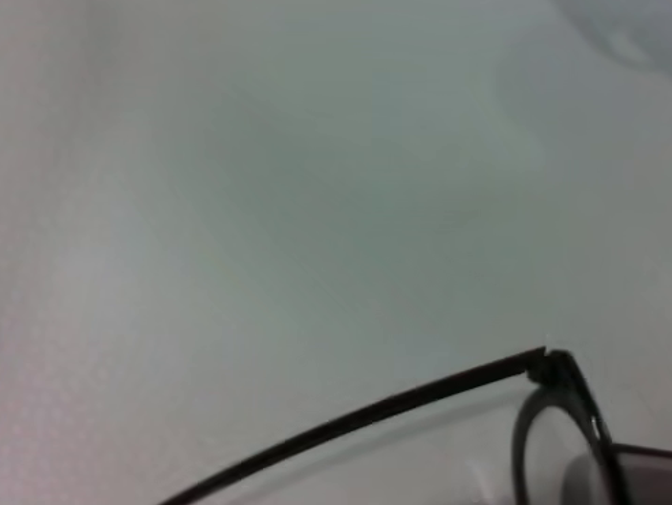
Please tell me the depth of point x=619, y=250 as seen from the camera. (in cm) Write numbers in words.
twenty-six centimetres
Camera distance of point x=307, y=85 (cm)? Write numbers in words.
twenty-six centimetres
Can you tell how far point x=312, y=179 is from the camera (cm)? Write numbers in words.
twenty-four centimetres
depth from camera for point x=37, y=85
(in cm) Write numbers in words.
twenty-three centimetres
